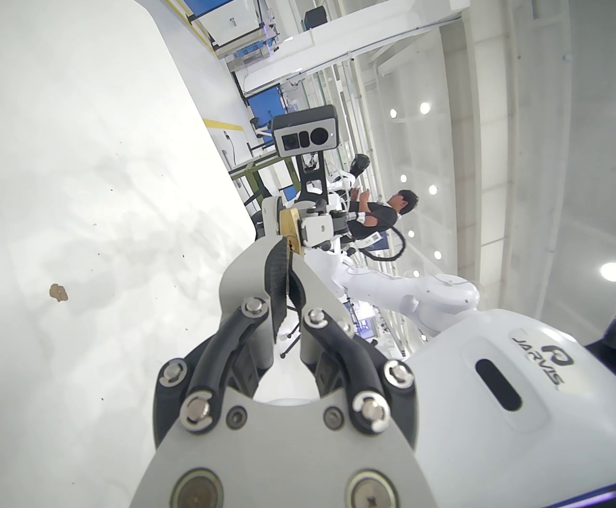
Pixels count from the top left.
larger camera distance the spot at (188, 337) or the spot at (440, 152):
the spot at (440, 152)
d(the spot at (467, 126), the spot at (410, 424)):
15.2 feet
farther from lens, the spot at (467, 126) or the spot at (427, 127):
the spot at (427, 127)
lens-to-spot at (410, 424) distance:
0.2 feet
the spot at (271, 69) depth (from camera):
13.4 feet
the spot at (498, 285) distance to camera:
13.5 feet
